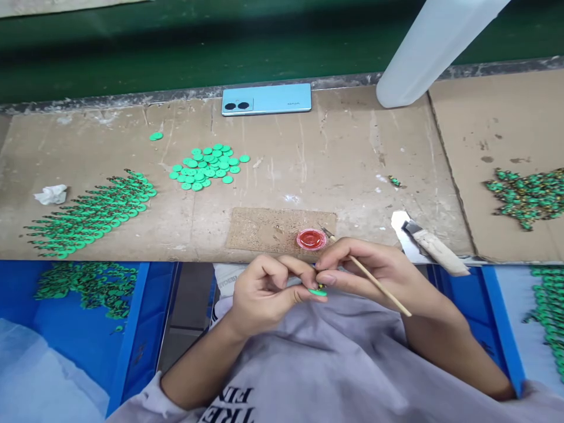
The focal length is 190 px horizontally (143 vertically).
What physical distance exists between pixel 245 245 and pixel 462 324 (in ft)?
0.848

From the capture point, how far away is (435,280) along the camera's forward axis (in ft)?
1.637

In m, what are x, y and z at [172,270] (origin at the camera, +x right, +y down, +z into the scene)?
(-0.295, 0.210, 0.474)

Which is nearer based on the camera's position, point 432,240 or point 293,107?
point 432,240

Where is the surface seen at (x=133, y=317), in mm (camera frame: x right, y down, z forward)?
(-306, 288, 356)

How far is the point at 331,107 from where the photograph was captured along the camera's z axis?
0.339m

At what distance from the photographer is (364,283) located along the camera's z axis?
0.559 feet

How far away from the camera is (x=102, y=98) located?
348mm

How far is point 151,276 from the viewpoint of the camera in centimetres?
40.2

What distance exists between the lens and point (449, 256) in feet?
0.882

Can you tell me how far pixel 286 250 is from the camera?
0.282m

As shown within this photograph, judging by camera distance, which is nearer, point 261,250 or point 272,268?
point 272,268

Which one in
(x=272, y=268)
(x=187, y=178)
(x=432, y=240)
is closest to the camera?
(x=272, y=268)

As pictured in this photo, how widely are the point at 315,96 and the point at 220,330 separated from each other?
49.4cm

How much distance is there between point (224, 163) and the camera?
314 millimetres

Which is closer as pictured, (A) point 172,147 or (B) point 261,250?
(B) point 261,250

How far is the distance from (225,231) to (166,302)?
1.278 feet

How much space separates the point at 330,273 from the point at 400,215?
19.6 cm

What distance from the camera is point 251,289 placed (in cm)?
17.7

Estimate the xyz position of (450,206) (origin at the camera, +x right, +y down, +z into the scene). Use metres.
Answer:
(0.246, -0.009, 0.299)

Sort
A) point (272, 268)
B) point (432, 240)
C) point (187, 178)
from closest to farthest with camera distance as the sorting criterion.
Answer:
point (272, 268)
point (432, 240)
point (187, 178)

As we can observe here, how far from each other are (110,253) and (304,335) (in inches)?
14.22

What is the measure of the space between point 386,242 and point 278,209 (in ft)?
0.553
